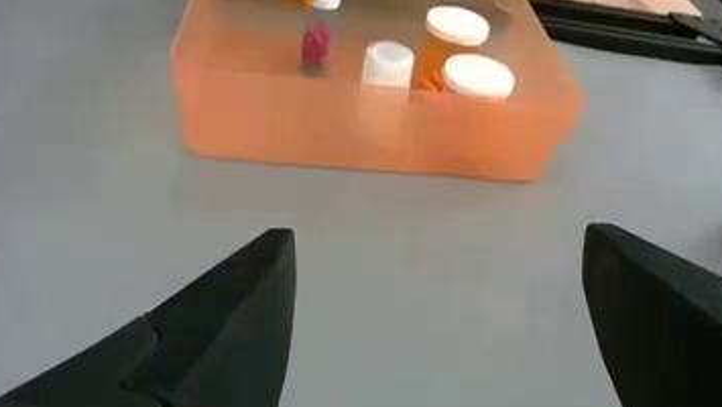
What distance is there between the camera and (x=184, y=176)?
15.38 inches

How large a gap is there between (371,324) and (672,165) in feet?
0.926

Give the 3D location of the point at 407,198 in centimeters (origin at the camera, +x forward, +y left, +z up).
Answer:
(40.6, -2.9, 0.4)

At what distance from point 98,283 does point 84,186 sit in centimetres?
7.4

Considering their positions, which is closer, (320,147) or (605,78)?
(320,147)

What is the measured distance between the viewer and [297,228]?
0.372 metres

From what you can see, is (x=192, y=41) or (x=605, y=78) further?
(x=605, y=78)

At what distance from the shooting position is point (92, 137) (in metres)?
0.405

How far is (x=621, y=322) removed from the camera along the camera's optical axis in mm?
93

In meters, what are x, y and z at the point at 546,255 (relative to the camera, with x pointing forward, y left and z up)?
(0.386, -0.108, -0.030)

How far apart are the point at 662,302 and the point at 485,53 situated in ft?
1.284

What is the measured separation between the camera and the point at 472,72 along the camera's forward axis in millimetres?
402

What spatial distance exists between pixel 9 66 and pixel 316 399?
1.045 feet

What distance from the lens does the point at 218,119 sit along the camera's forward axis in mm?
387

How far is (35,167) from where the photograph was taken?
37.8 cm

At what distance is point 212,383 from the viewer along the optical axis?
7.1 centimetres

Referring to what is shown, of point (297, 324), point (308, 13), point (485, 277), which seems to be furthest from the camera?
point (308, 13)

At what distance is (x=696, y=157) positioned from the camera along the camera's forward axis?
0.490 m

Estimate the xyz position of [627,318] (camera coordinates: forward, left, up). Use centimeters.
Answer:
(9.1, -3.7, -1.6)

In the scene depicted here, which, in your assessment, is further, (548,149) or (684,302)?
(548,149)

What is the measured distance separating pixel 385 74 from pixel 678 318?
0.341 meters

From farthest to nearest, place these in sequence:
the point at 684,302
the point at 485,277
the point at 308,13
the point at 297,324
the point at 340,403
the point at 308,13 → the point at 485,277 → the point at 297,324 → the point at 340,403 → the point at 684,302

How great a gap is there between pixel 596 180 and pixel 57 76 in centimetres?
37.3
